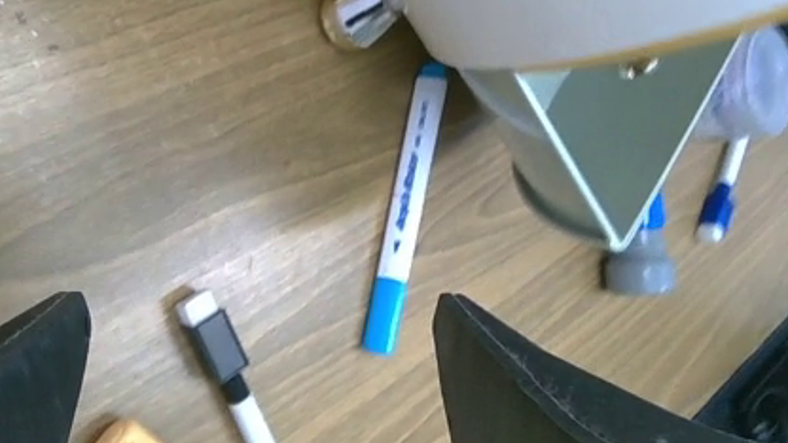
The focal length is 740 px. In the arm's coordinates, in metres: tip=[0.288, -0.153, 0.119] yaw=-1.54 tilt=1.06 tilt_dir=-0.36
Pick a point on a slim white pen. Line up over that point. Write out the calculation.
Slim white pen: at (199, 313)
Going straight down, the gripper lands at: (85, 293)
Gap right in the image ~ 0.037 m
Gap up in the image ~ -0.007 m
Image right, in the arm's axes = (cos(yaw), sin(yaw)) = (cos(-1.54), sin(-1.54)) = (0.031, -1.000)
Image up, in the arm's axes = (-sin(yaw), cos(yaw)) = (1.000, 0.031)
Move = gap right * image right + gap up * image up = 0.037 * (0.031, -1.000) + (-0.007) * (1.000, 0.031) = (-0.006, -0.037) m
New position = tip + move = (0.288, -0.153) + (-0.006, -0.037) = (0.282, -0.190) m
Distance to move = sqrt((-0.006)**2 + (-0.037)**2) = 0.037 m
Lined up before moving (within 0.02 m)? 0.037 >= 0.02, so no
